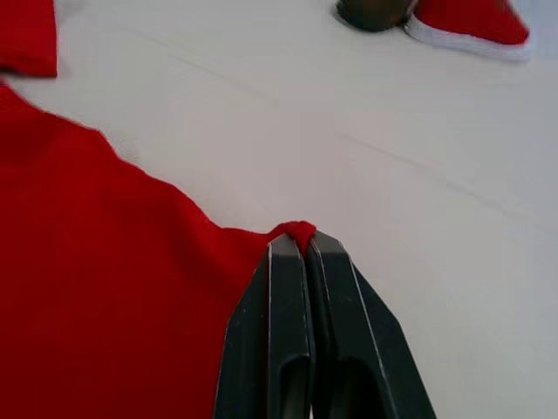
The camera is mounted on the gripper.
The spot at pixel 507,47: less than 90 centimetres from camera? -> Yes.
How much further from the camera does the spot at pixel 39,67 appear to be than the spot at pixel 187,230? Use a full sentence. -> In this image, the spot at pixel 39,67 is behind the spot at pixel 187,230 by roughly 8.6 centimetres.
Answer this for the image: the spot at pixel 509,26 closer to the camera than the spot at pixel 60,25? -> No.
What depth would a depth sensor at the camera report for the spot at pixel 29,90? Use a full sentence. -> The distance between the camera and the spot at pixel 29,90 comes out to 22.7 centimetres.
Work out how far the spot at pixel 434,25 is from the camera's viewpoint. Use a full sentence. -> In this image, the depth of the spot at pixel 434,25 is roughly 39.6 centimetres.
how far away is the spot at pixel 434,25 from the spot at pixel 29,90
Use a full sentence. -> The distance from the spot at pixel 29,90 to the spot at pixel 434,25 is 41.1 centimetres.
